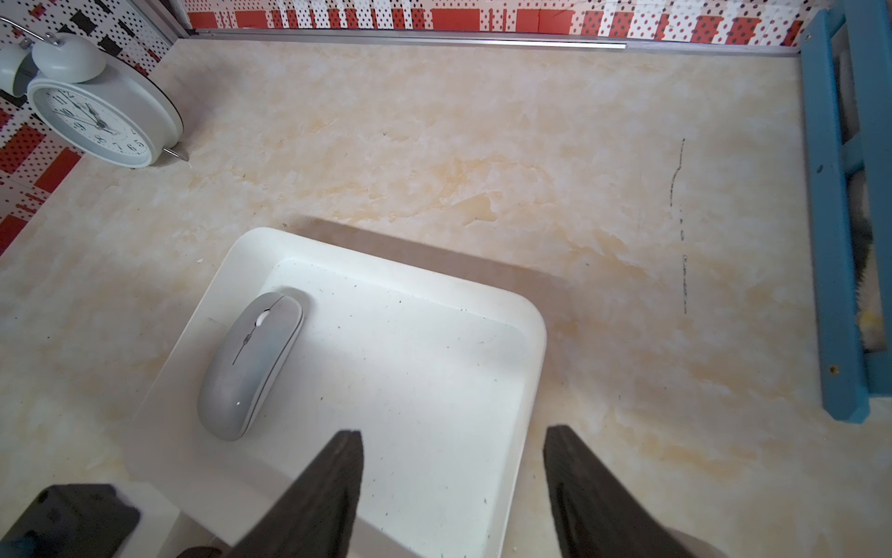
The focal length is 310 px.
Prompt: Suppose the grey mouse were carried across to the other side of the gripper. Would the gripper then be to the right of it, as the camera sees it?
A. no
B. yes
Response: A. no

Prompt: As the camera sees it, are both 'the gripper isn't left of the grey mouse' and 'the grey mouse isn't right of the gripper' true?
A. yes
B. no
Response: A. yes

